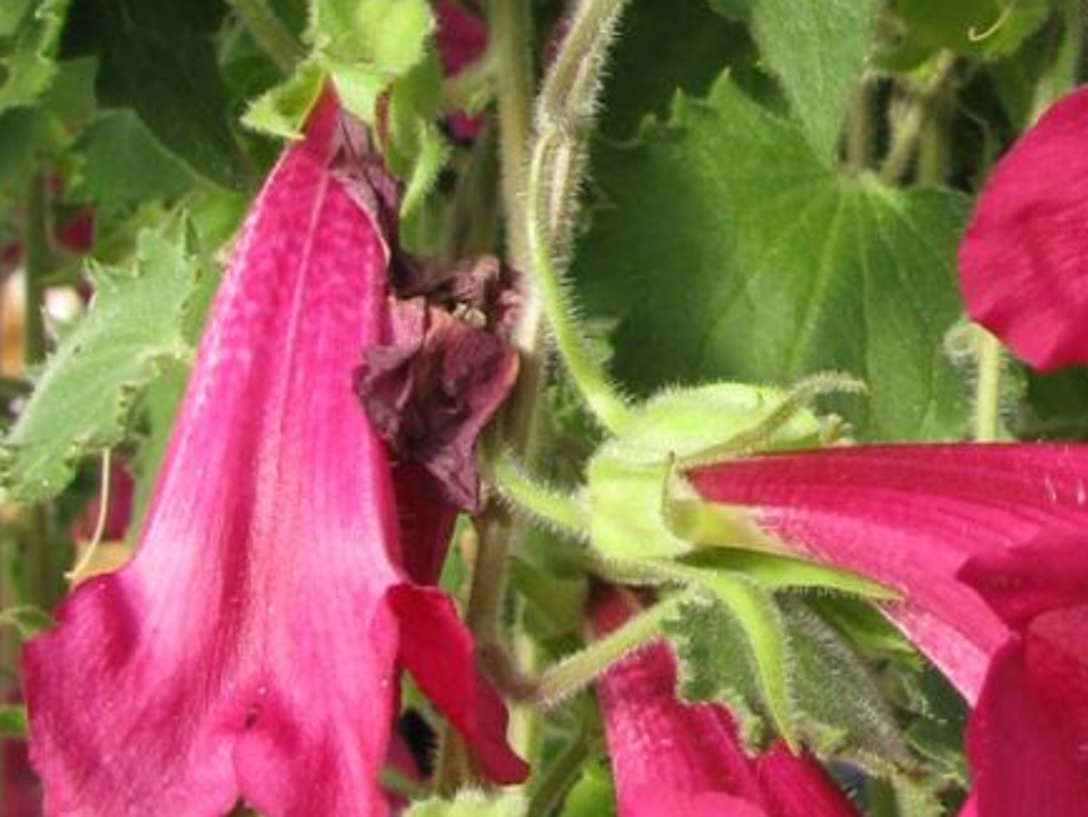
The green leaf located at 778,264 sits 429 mm from the camera.
